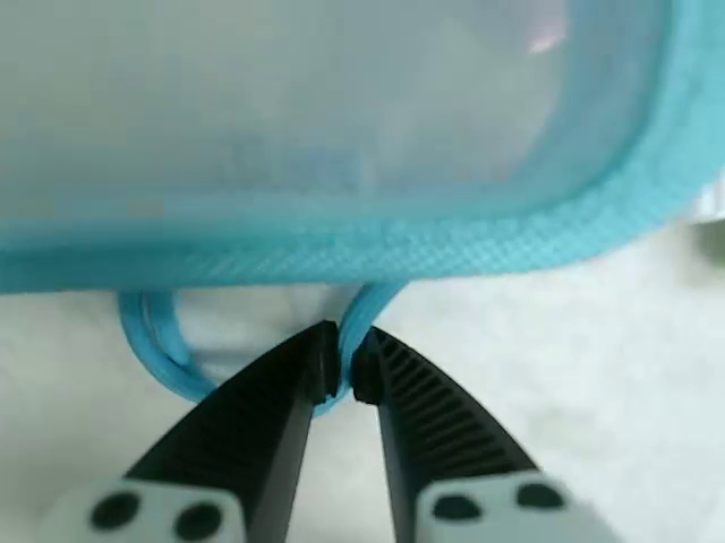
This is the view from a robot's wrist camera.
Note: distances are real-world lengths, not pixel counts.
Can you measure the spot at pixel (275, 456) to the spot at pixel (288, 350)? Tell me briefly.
Somewhere around 3.3 cm.
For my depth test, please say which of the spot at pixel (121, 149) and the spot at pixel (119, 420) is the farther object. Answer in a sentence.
The farther one is the spot at pixel (119, 420).
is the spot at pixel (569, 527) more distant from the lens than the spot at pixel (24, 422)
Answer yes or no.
No.
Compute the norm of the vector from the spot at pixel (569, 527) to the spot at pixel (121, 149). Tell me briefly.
Looks like 12.4 cm.
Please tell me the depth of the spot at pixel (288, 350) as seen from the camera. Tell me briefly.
Estimated at 12.2 cm.
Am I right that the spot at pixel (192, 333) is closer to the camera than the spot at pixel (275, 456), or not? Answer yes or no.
No.
